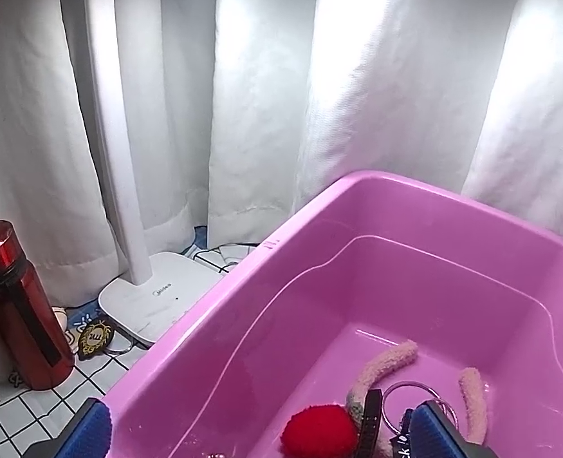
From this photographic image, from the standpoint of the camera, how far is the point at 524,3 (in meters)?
0.246

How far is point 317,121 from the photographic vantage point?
1.096 feet

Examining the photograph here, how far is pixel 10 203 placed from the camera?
0.375 metres

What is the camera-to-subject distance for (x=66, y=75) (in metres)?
0.321

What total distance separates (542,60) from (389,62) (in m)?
0.133

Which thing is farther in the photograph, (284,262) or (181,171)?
(181,171)

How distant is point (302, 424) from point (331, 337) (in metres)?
0.121

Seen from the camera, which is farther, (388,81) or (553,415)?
(388,81)

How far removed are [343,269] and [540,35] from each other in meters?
0.291

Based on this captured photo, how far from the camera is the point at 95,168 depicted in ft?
1.313

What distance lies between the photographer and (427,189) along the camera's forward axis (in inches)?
13.96

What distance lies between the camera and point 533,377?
28.5cm

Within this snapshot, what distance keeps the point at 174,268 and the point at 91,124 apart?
0.724 ft

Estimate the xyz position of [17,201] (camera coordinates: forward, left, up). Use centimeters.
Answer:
(37.6, 29.6, 4.2)

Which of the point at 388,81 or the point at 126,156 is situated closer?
the point at 388,81

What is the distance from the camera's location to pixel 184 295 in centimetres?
46.6

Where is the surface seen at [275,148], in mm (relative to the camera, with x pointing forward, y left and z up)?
(493, 7, 102)
